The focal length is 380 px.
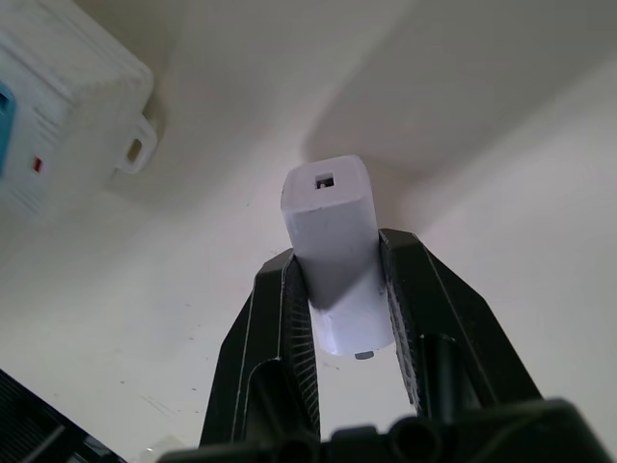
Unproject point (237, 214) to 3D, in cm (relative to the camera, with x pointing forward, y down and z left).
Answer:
(12.7, -0.6, 2.2)

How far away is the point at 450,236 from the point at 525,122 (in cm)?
3.7

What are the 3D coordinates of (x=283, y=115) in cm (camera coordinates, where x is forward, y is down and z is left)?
(10.7, -3.3, 0.5)

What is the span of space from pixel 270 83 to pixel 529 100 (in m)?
0.07

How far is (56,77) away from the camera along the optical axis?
8.4 cm

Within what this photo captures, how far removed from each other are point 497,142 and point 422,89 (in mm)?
24

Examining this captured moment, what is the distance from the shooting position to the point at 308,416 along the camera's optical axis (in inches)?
2.74

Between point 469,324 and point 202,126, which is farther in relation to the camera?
point 202,126

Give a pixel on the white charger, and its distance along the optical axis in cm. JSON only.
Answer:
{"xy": [330, 232], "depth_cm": 8.6}

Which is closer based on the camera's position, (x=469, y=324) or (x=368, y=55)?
(x=469, y=324)

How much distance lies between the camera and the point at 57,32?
0.09m

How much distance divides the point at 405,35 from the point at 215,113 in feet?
0.18

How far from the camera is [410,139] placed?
0.336 feet

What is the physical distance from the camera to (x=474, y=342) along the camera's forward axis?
0.204 ft

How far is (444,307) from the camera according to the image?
0.222 ft

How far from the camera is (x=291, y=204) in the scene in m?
0.09

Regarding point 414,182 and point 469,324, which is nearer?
point 469,324

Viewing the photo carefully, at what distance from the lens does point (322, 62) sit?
97mm
